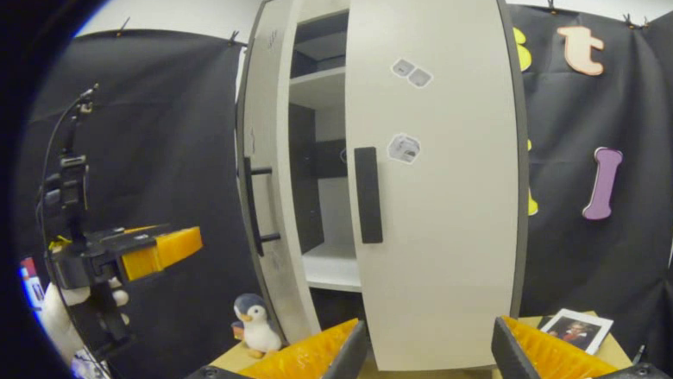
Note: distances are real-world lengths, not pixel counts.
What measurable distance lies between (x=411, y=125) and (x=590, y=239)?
0.853 meters

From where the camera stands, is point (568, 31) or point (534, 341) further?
point (568, 31)

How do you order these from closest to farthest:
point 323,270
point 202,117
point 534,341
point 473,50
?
point 534,341 → point 473,50 → point 323,270 → point 202,117

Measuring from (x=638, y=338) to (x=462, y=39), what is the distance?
1403 millimetres

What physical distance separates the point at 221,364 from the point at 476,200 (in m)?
0.833

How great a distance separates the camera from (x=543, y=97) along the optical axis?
0.706m

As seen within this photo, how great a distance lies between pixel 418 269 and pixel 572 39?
3.611ft

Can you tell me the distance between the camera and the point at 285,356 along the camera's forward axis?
0.102 m

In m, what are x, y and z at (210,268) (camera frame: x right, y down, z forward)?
(-0.583, 0.355, 1.087)

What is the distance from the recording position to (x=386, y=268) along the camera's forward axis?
390 millimetres

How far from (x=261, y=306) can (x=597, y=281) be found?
1.147 metres

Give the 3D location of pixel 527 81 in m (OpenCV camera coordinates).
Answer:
(0.622, -0.462, 0.733)

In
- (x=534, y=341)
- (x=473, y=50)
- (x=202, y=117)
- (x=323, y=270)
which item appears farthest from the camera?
(x=202, y=117)

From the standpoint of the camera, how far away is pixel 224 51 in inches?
44.09

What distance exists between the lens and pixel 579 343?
0.319m

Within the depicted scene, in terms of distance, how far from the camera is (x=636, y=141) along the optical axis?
50.9 centimetres

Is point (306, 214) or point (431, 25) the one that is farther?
point (306, 214)

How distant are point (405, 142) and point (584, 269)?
2.982 feet

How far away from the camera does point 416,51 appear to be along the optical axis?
34.8 centimetres

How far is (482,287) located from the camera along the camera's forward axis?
35.3 cm

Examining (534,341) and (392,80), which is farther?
(392,80)

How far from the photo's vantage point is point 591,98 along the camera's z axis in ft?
1.976

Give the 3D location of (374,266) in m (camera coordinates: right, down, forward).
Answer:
(0.054, 0.129, 0.394)
